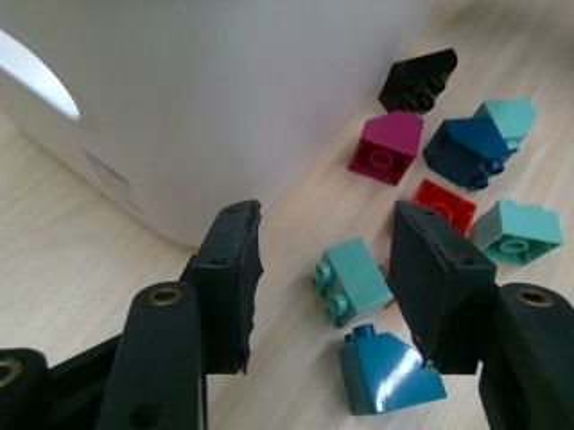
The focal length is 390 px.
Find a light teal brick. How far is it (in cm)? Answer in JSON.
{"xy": [352, 278], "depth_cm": 17.0}
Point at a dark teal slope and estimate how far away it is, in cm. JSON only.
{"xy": [390, 371], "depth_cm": 15.1}
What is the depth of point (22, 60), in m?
0.14
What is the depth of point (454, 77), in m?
0.29
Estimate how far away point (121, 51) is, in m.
0.09
